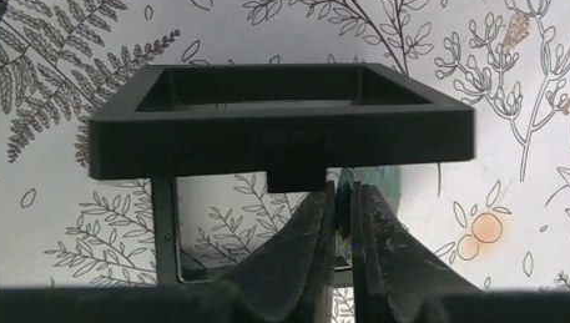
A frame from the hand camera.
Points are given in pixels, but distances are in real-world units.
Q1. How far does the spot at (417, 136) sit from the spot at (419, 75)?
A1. Around 3.2 inches, point to point.

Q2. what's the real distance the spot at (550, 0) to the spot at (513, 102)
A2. Roughly 1.5 inches.

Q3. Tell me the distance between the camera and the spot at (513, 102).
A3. About 7.1 inches from the camera.

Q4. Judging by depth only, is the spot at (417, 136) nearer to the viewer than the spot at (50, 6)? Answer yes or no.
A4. Yes.

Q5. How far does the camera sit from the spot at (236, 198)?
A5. It's 6.9 inches away.

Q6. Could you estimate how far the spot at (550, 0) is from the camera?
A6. The depth is 6.8 inches.

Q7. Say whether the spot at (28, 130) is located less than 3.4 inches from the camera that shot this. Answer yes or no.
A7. No.

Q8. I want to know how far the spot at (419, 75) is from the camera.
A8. 6.9 inches from the camera.

